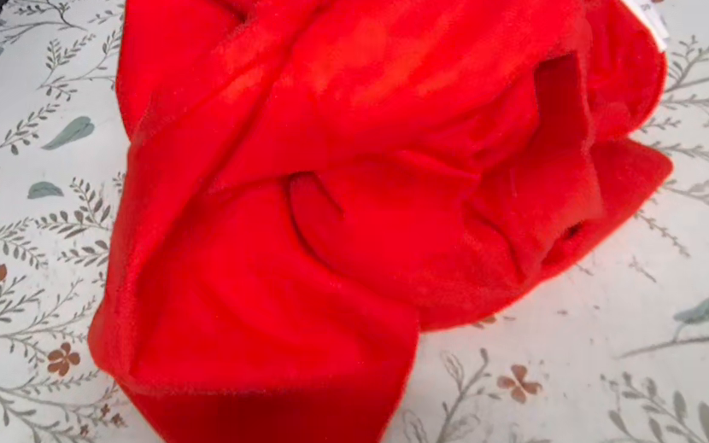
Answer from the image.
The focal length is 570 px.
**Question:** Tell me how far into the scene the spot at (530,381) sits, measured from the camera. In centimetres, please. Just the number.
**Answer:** 20.5

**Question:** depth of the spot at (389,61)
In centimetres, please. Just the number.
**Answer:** 16.3

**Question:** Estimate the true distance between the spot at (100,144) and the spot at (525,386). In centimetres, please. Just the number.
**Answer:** 22.6

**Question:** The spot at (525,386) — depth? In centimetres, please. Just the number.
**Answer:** 20.4

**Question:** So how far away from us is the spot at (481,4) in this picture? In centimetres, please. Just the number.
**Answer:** 17.4

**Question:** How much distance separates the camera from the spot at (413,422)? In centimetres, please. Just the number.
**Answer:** 19.8

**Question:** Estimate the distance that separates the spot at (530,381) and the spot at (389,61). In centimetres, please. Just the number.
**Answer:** 10.9

